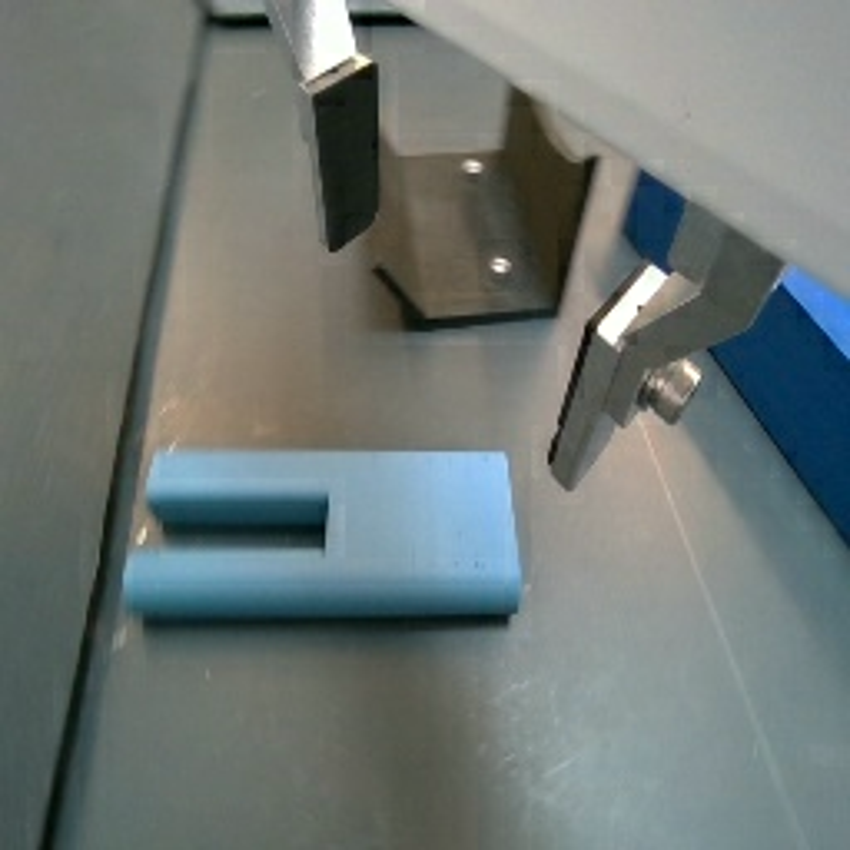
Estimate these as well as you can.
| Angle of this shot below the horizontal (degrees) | 52 |
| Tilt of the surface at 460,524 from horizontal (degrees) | 1 |
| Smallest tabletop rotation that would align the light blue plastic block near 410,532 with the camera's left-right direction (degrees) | 2 |
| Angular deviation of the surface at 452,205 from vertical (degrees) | 90 |
